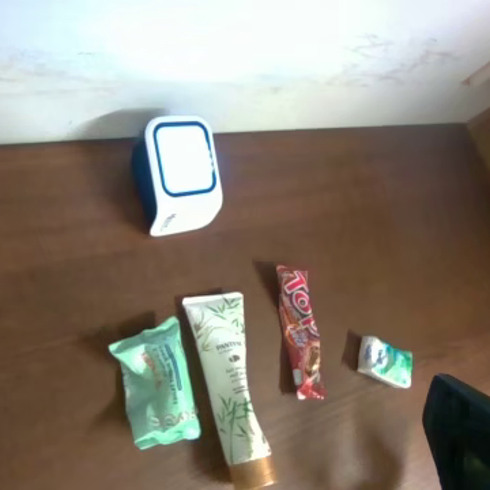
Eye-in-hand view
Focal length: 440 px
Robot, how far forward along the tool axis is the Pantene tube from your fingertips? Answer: About 36.7 cm, forward only.
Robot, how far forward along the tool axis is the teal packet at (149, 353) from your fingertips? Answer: About 29.1 cm, forward only.
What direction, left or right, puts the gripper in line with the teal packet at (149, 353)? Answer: Left, judging by the image.
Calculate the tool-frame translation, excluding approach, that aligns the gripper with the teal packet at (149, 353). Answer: It's 6.3 cm to the left and 22.9 cm down.
